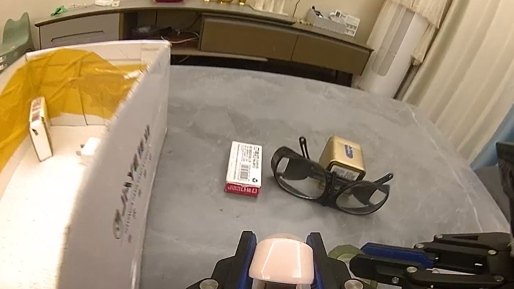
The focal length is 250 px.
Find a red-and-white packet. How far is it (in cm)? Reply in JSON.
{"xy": [243, 168], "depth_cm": 26.6}
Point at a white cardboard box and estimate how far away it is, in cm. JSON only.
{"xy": [137, 160], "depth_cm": 16.0}
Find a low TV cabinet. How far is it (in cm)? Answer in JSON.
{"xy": [240, 36], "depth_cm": 123.8}
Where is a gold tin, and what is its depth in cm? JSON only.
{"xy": [342, 156], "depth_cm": 27.6}
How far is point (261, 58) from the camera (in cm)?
139.0
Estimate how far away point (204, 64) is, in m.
1.442
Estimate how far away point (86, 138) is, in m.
0.244
